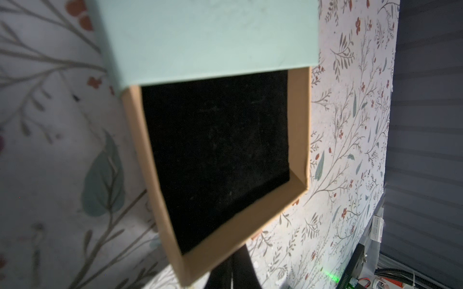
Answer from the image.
Question: How far are the gripper fingertips from the kraft drawer seen at (215, 150) (centimetres)? A rough figure will do. Answer in a sentence.
Answer: That's about 5cm.

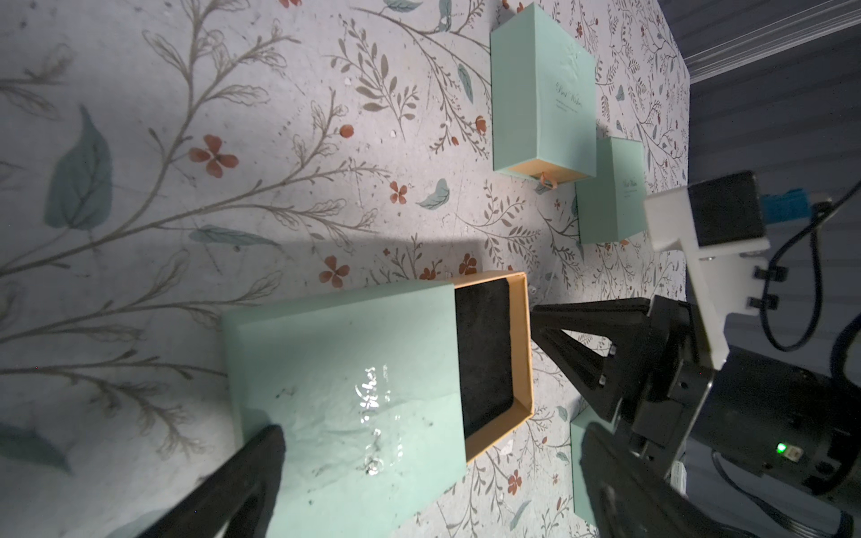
Question: How far are the gripper fingertips from the sleeve seen at (345, 373) (centimetres)? A rough figure will do. Answer in a sentence.
Answer: That's about 3cm.

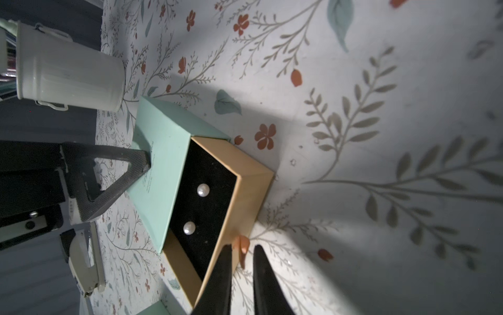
Question: How far are the gripper fingertips from the tan drawer seen at (250, 185) (centimetres)? A rough figure will do. Answer in a sentence.
Answer: That's about 4cm.

